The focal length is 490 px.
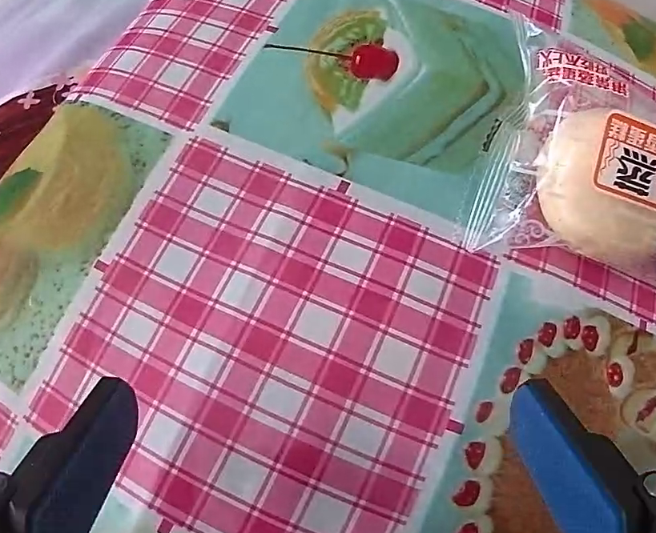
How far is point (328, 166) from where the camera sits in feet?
0.578

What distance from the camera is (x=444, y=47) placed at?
0.195m

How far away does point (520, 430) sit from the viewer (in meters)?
0.108

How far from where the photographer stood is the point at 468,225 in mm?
169

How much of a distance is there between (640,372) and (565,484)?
0.091 meters

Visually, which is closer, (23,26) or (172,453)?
(172,453)

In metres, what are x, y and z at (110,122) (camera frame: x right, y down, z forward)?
(-0.089, -0.059, 0.182)

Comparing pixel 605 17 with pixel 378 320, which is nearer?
pixel 378 320

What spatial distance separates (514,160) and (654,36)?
6.54 inches

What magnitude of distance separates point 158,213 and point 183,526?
4.18 inches

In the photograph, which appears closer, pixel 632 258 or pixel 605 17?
pixel 632 258

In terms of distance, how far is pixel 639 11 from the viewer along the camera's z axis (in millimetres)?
233

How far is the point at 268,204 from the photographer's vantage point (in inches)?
6.71

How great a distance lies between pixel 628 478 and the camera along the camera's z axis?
0.071 metres

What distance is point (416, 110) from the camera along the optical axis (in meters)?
0.185

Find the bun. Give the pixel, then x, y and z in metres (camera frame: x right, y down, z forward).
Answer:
[616,187], at (0.091, -0.024, 0.136)

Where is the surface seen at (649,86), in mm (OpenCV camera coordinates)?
(158, -87, 193)

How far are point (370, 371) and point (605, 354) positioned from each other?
0.274 ft
